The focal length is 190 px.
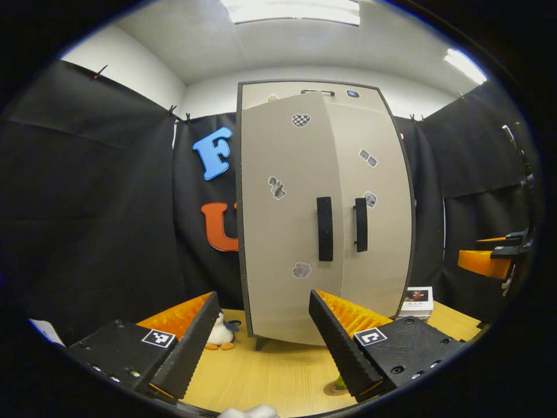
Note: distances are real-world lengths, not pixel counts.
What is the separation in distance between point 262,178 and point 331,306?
0.36 meters

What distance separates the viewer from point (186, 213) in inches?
37.28

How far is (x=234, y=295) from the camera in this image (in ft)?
3.19

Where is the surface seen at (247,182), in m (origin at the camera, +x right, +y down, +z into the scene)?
(-0.075, -0.075, 0.442)

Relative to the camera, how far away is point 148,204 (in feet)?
2.38

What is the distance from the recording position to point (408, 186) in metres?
0.44

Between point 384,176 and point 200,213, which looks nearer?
point 384,176

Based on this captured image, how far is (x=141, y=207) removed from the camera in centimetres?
68.7

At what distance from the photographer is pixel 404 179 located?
43.6 cm

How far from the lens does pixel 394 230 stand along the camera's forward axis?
0.43 metres

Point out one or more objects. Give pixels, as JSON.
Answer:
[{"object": "black vertical handle", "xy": [324, 228]}, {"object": "small flat box", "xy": [418, 302]}, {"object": "tall beige cabinet", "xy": [299, 174]}, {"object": "wooden table", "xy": [270, 371]}]

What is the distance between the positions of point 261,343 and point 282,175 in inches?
26.21

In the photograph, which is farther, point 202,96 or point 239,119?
point 202,96

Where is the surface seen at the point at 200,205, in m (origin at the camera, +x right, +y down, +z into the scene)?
(-0.432, -0.025, 0.965)

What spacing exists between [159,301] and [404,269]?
105.8 centimetres

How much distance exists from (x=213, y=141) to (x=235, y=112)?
0.806 feet

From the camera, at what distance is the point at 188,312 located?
0.330 ft

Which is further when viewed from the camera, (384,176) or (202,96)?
(202,96)
